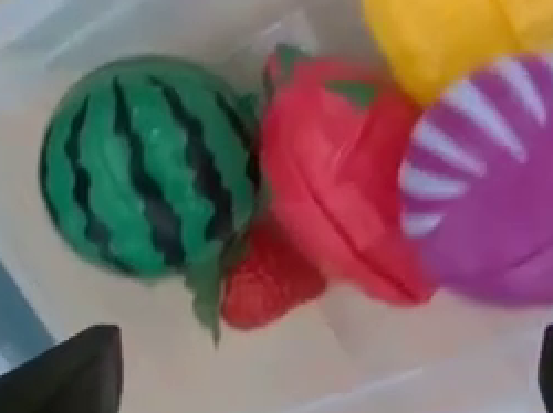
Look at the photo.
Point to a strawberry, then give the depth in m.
<268, 279>, 0.210 metres

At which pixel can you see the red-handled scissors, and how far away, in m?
I can't tell, because I don't see any red-handled scissors.

